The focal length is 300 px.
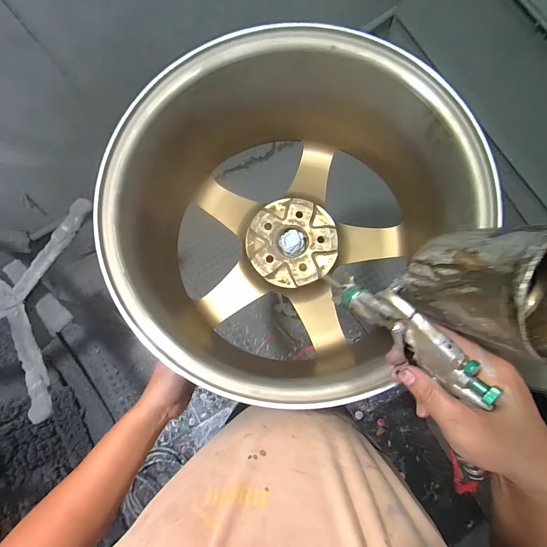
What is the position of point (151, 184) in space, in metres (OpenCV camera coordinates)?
(-0.183, -0.131, 0.470)

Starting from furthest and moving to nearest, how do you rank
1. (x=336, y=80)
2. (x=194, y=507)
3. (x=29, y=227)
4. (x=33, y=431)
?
(x=29, y=227)
(x=33, y=431)
(x=336, y=80)
(x=194, y=507)

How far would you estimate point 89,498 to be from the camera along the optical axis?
1.135ft

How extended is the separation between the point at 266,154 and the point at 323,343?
4.515 feet

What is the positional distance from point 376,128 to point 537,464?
1.548 ft

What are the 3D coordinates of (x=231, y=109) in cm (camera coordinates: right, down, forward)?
(-6.5, -25.6, 50.4)

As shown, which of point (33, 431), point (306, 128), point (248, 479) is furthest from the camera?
point (33, 431)

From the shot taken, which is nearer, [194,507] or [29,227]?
[194,507]

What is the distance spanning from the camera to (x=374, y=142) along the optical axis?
516 millimetres

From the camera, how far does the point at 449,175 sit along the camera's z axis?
0.422 meters

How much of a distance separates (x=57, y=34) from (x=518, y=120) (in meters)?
1.434

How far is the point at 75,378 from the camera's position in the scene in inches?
52.92

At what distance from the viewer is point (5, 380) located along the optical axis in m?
1.137

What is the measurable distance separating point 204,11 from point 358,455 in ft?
3.779

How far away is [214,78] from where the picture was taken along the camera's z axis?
1.469ft

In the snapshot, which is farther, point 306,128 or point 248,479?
point 306,128

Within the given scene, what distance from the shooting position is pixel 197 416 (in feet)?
4.437

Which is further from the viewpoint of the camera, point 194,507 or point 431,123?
point 431,123

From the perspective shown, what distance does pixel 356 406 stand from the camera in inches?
52.06

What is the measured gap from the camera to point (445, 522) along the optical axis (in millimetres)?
1218

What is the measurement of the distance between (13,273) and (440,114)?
111.7 cm

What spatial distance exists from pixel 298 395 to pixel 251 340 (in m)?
1.124

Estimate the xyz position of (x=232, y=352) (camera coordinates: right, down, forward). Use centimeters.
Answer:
(-7.1, 14.3, 51.5)
